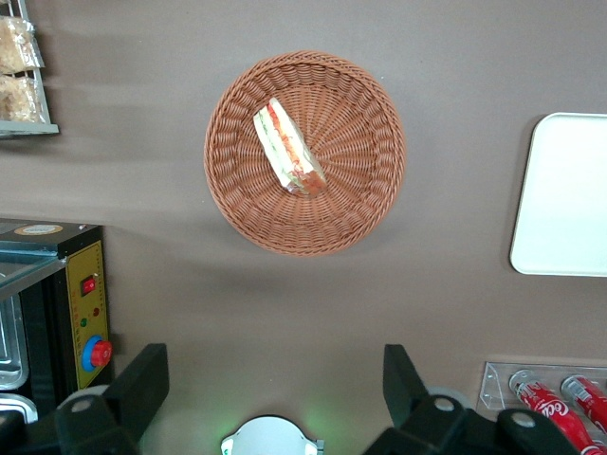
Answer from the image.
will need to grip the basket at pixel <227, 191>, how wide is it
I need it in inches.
11.5 inches
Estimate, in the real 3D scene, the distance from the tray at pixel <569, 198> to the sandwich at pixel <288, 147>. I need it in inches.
18.7 inches
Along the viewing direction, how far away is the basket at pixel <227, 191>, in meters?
0.567 meters
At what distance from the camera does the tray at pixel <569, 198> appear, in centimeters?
60.3 centimeters
